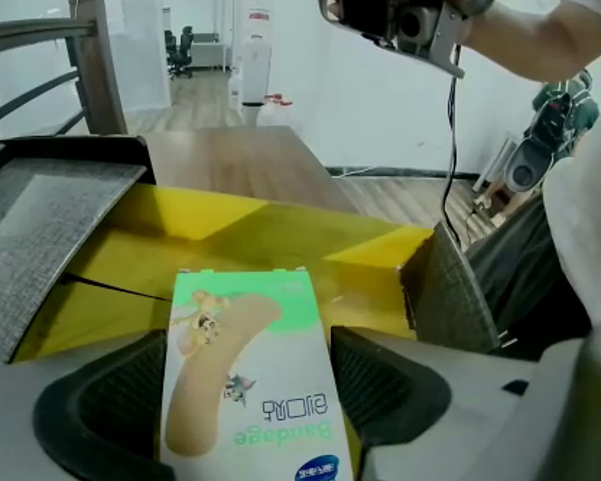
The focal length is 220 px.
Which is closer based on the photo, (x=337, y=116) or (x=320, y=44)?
(x=320, y=44)

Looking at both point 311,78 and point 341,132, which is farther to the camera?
point 341,132

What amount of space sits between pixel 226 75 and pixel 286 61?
334.4cm

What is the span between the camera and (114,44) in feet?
5.053

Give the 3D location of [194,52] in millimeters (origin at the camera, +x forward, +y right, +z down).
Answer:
(3552, -2188, -4308)

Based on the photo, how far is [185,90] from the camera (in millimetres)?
2998

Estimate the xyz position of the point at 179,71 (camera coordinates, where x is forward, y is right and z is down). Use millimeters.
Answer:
(3570, -2513, -3827)

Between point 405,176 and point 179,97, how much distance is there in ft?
11.280

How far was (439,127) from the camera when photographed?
1831mm

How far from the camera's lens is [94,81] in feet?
2.233

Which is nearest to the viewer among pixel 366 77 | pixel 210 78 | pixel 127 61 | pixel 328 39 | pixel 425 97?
pixel 328 39

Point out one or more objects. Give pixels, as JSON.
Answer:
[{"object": "open yellow box", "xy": [218, 244]}, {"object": "bandage box", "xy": [249, 402]}]

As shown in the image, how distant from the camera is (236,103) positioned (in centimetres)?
247.5

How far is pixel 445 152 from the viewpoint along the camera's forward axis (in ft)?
6.881

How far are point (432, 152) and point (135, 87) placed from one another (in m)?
3.826

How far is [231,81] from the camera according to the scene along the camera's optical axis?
240.7 cm

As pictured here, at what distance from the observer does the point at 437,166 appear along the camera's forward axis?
2224 mm

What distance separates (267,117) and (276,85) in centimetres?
71.9
